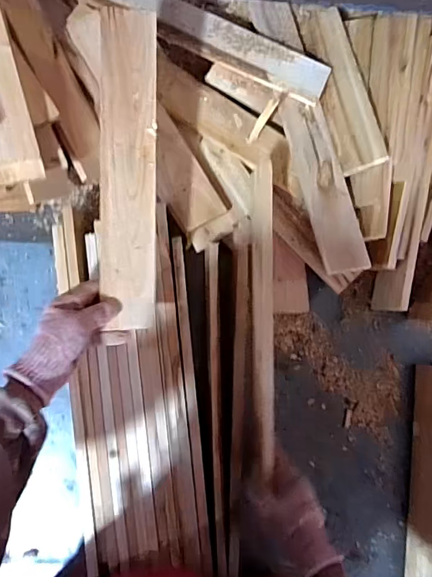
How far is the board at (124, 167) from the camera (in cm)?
55.3
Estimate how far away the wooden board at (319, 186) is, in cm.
67.1
